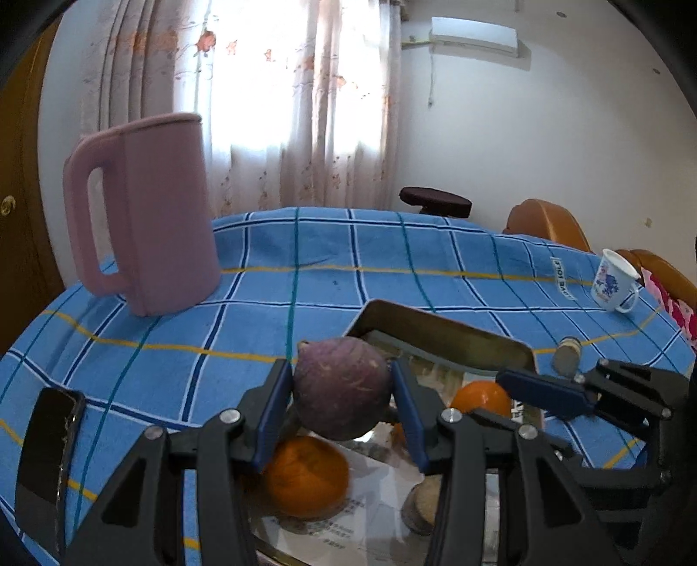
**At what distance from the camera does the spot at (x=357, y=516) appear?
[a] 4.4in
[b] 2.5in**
a

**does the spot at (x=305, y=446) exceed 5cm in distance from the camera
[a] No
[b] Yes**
b

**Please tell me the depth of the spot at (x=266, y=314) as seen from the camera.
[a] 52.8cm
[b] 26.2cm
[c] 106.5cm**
b

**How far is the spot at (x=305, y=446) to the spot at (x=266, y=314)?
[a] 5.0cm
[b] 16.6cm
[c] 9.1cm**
b

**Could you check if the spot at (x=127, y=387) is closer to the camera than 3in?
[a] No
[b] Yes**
a

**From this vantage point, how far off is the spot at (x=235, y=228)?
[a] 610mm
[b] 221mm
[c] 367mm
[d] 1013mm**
c

